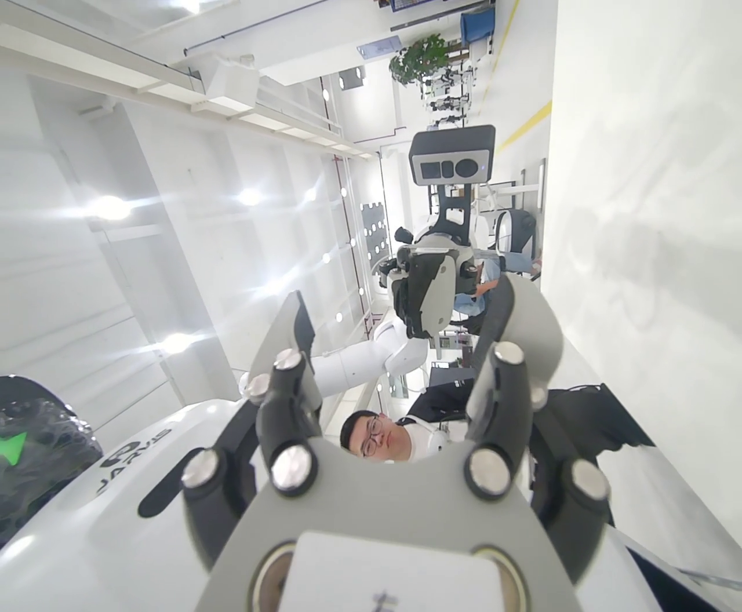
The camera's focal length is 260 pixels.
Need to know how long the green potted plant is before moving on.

approximately 0.98 m

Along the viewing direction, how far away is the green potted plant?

approximately 4.31 m

